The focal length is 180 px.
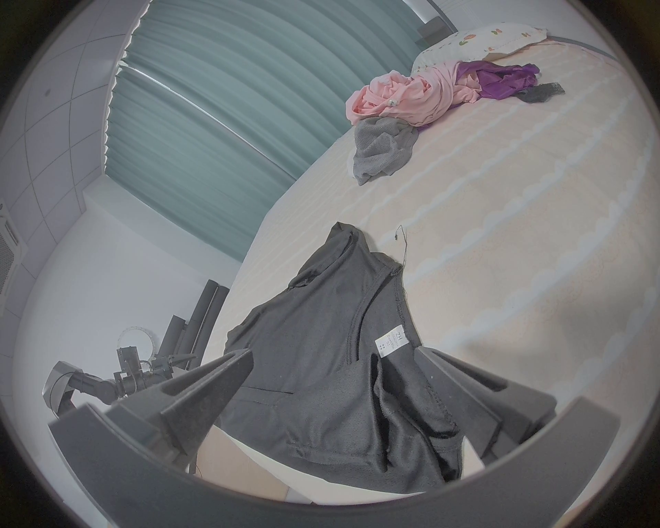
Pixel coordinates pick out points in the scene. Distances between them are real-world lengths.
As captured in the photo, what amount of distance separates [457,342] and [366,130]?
1.279ft

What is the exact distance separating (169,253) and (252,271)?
193.7 centimetres

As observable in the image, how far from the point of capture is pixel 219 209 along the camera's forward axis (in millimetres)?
1854

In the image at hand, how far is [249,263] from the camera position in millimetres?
906

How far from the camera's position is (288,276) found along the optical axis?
424mm

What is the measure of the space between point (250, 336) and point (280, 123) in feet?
4.980

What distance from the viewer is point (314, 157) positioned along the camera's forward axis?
4.591ft

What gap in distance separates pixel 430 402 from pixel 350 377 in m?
0.074

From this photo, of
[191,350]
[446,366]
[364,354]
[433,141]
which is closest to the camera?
[446,366]

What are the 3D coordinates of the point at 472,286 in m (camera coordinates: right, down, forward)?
(0.125, 0.020, 0.130)

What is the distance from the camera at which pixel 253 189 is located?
1677 mm

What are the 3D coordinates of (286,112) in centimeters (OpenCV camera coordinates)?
(-33.8, -116.6, 110.2)

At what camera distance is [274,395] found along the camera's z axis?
22.7cm

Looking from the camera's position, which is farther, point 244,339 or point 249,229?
point 249,229

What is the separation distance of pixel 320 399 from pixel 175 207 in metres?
2.620

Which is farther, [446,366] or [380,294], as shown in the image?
[380,294]

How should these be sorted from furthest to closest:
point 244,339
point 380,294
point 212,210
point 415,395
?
point 212,210
point 244,339
point 380,294
point 415,395

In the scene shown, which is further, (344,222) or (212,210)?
(212,210)

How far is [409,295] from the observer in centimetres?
17.5

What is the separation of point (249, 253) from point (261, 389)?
100.5 cm

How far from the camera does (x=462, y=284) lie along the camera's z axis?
0.139 meters

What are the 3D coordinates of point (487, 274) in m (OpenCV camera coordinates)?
(0.137, 0.009, 0.123)

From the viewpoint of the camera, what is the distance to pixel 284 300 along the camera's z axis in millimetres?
355
